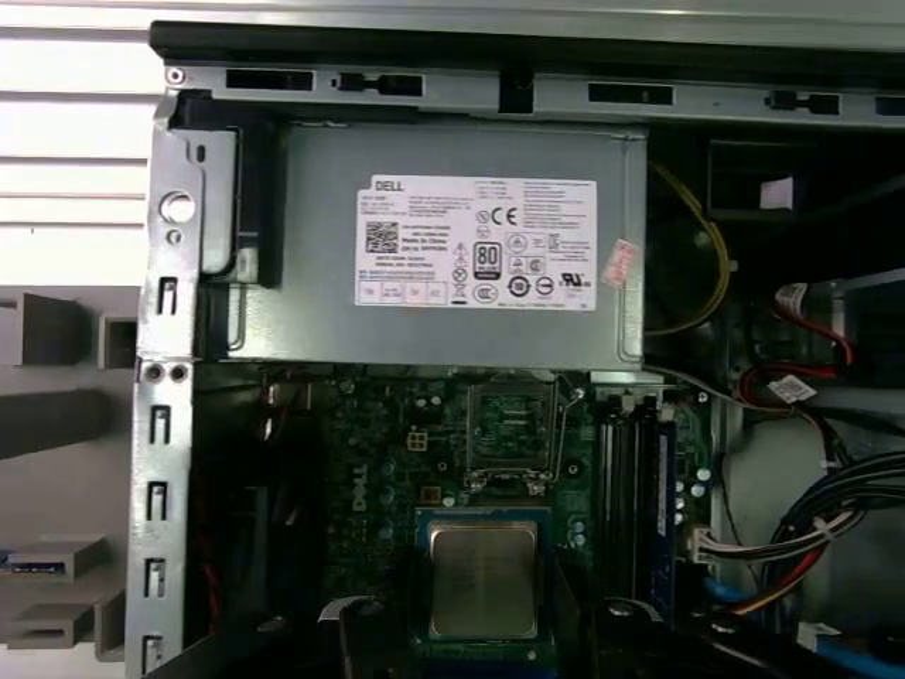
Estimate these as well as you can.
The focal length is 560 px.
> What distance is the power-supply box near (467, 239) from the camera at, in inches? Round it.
The depth is 7 in.
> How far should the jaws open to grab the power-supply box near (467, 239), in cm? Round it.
Roughly 8 cm.
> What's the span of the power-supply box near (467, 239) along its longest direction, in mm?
116 mm, roughly.
